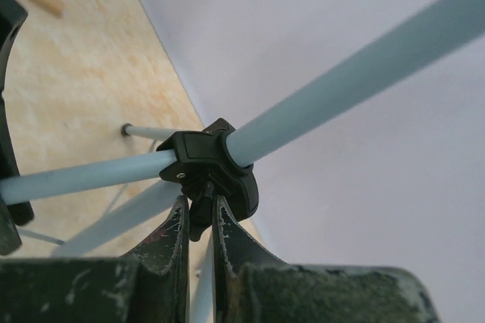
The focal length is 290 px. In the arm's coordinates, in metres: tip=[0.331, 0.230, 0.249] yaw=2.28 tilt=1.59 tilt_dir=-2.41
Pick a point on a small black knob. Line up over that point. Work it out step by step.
Small black knob: at (201, 202)
Where the gripper would land: (35, 302)
Gap right in the image ~ -0.009 m (as if seen from straight overhead; perspective puts the point's pixel right of the landing spot)
Gap up in the image ~ -0.008 m (as if seen from straight overhead; perspective puts the point's pixel above the landing spot)
Image right, in the arm's axes = (cos(yaw), sin(yaw)) = (cos(2.28), sin(2.28)) = (-0.651, 0.759)
Image up, in the arm's axes = (-sin(yaw), cos(yaw)) = (-0.759, -0.651)
Move = gap right * image right + gap up * image up = -0.009 * (-0.651, 0.759) + (-0.008) * (-0.759, -0.651) = (0.012, -0.002) m
Target = tip + move = (0.331, 0.230) + (0.012, -0.002) = (0.343, 0.228) m
Length of the move = sqrt(0.012**2 + (-0.002)**2) = 0.012 m
Already lined up (within 0.02 m)? 0.012 < 0.02, so yes
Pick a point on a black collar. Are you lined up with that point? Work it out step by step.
Black collar: at (211, 161)
Where the gripper would land: (35, 302)
Gap right in the image ~ -0.012 m (as if seen from straight overhead; perspective puts the point's pixel right of the landing spot)
Gap up in the image ~ 0.010 m
Image right, in the arm's axes = (cos(yaw), sin(yaw)) = (cos(2.28), sin(2.28)) = (-0.651, 0.759)
Image up, in the arm's axes = (-sin(yaw), cos(yaw)) = (-0.759, -0.651)
Move = gap right * image right + gap up * image up = -0.012 * (-0.651, 0.759) + 0.010 * (-0.759, -0.651) = (0.000, -0.016) m
Target = tip + move = (0.331, 0.230) + (0.000, -0.016) = (0.331, 0.214) m
Length of the move = sqrt(0.000**2 + (-0.016)**2) = 0.016 m
Lined up (within 0.02 m)? 0.016 < 0.02, so yes
